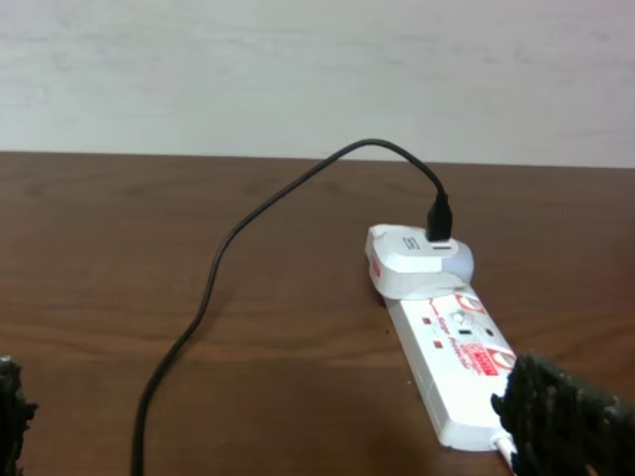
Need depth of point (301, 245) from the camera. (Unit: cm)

44.3

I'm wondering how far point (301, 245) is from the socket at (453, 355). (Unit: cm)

17.9

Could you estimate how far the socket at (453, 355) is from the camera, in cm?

30.9

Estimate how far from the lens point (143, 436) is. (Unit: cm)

26.0

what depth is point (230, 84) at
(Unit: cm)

56.3

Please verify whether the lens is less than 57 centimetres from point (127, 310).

Yes.

